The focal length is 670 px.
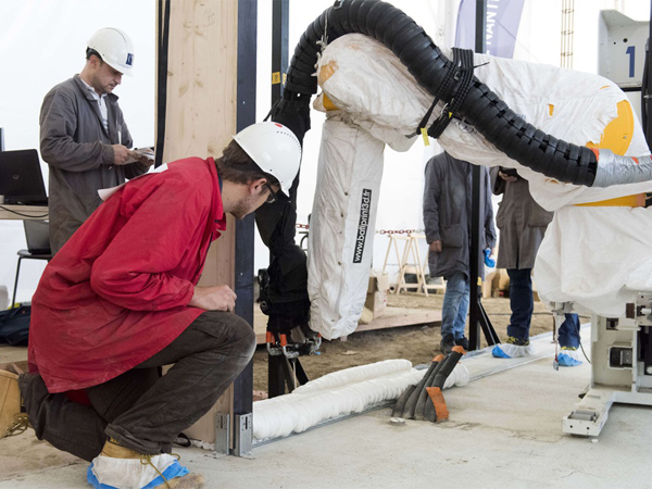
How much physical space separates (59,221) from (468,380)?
216 cm

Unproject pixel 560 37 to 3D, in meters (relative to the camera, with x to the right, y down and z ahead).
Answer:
(3.15, -2.79, 9.12)

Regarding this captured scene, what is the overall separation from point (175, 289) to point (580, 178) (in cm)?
149

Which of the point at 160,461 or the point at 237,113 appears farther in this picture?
the point at 237,113

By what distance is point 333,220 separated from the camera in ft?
8.58

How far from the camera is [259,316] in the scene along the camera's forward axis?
4.82m

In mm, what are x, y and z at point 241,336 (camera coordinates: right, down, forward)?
(-230, 251, 1831)

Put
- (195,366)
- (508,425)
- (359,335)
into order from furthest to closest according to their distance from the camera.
(359,335) > (508,425) > (195,366)

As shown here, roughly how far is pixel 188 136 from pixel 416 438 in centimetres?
137

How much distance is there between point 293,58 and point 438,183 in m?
2.32

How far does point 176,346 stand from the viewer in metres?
1.78

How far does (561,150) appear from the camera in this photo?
238 centimetres

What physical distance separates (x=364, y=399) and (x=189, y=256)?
1266mm

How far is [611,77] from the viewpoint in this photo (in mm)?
3682

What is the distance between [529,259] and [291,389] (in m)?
1.85

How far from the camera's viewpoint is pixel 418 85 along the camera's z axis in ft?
8.07

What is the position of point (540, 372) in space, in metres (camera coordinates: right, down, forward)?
(1.24, 0.74, 3.92)

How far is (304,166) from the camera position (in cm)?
650

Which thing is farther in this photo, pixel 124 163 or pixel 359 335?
pixel 359 335

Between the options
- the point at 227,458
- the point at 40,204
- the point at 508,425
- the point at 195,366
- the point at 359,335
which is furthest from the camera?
the point at 359,335

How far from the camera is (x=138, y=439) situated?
5.72 ft

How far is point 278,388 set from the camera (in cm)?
310

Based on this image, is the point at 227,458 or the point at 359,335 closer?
the point at 227,458
